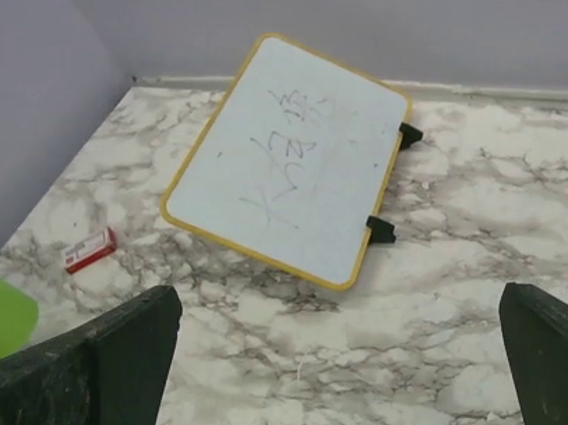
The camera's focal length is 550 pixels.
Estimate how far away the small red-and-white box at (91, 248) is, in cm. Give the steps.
True span ≈ 7.5 cm
Endpoints: (64, 264), (115, 236)
Span in pixels = sqrt((115 - 64)^2 + (264 - 236)^2) = 58 px
Distance = focal length * true span / span in pixels = 550 * 7.5 / 58 = 71.1 cm
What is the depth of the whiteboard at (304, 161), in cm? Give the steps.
True span ≈ 20.8 cm
Endpoints: (209, 122), (382, 194)
Span in pixels = sqrt((382 - 209)^2 + (194 - 122)^2) = 187 px
Distance = focal length * true span / span in pixels = 550 * 20.8 / 187 = 61.2 cm
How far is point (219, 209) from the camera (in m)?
0.560
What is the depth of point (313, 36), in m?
0.778
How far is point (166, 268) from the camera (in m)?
0.687
